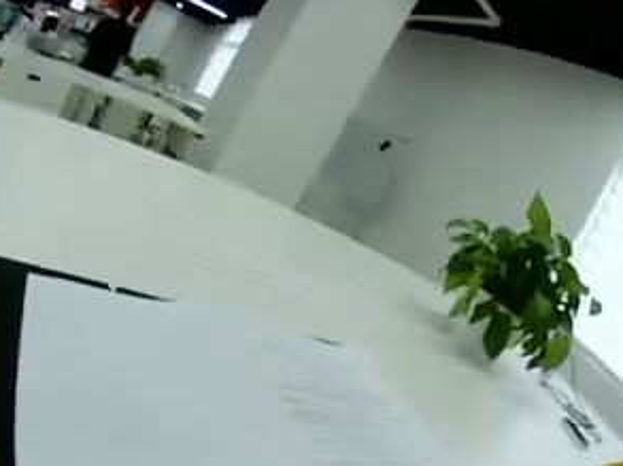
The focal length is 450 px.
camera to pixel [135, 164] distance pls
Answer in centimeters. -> 81.5 centimeters, roughly.
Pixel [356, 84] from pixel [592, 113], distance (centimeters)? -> 166.7 centimeters or so.
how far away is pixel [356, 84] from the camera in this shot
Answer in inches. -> Its depth is about 121.4 inches.
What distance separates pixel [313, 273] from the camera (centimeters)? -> That's 75.8 centimeters.
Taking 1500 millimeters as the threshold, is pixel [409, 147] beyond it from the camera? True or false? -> true
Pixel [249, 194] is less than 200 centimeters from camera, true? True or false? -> true
